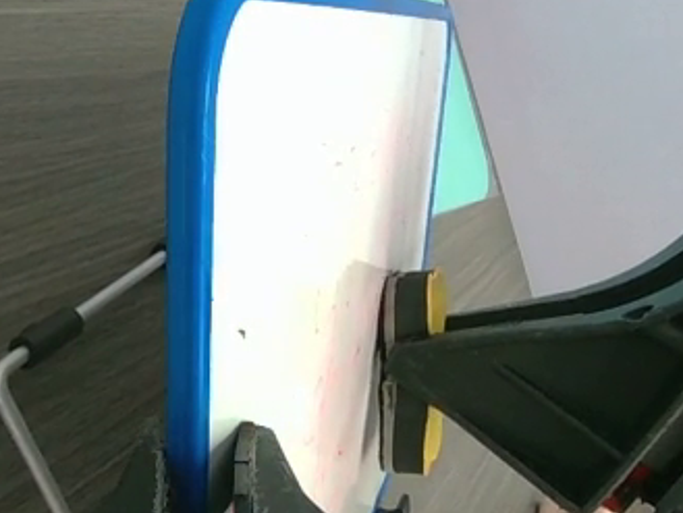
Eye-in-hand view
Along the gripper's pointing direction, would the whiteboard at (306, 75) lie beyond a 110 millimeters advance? no
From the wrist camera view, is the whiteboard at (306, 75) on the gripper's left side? no
